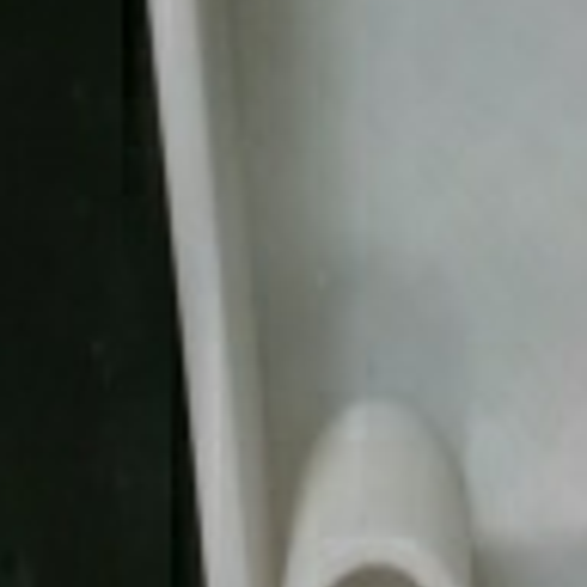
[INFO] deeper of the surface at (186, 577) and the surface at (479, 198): the surface at (186, 577)
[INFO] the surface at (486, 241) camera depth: 165 mm
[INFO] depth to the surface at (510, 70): 160 mm
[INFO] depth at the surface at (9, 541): 191 mm
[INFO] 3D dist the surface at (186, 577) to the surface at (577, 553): 73 mm
